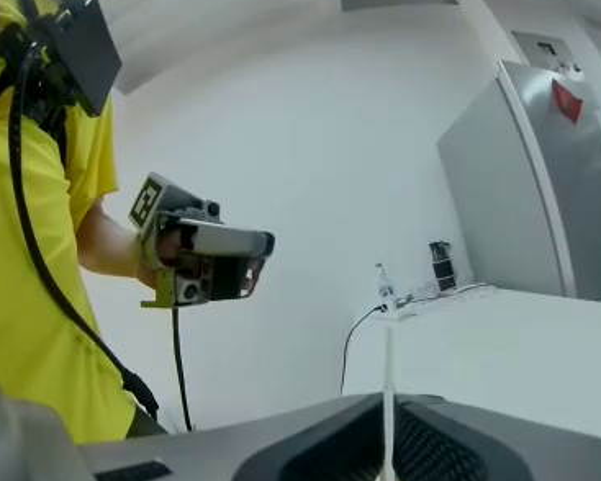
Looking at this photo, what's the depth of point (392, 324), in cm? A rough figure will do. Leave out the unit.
79
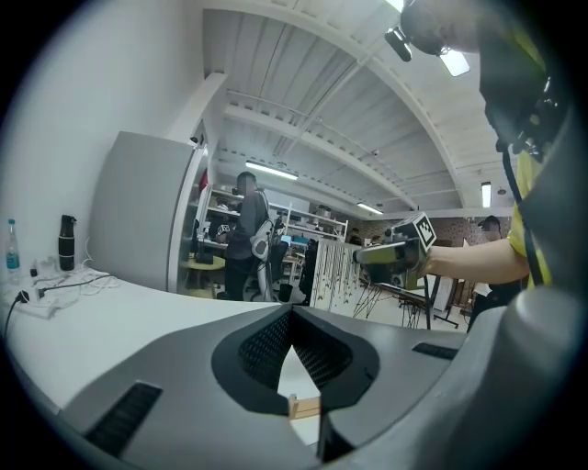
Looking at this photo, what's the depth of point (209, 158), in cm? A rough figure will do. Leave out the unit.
185
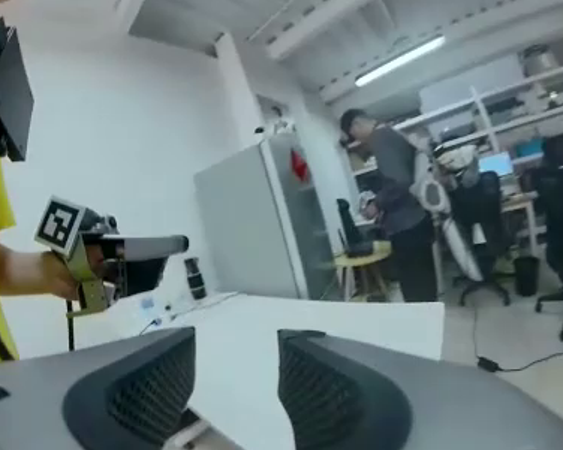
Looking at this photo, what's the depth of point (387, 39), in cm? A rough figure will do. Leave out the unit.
249
